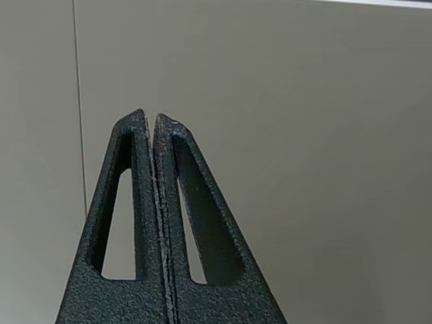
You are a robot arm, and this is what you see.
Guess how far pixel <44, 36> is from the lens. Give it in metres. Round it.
I'd estimate 0.28 metres.
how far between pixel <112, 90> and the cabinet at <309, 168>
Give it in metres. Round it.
They're about 0.15 metres apart.
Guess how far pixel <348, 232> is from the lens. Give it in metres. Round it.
Around 0.42 metres.
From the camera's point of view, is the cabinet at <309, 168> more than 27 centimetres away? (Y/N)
Y
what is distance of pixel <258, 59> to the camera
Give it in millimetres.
Roughly 295 millimetres.
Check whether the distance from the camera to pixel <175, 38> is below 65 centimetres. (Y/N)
Y
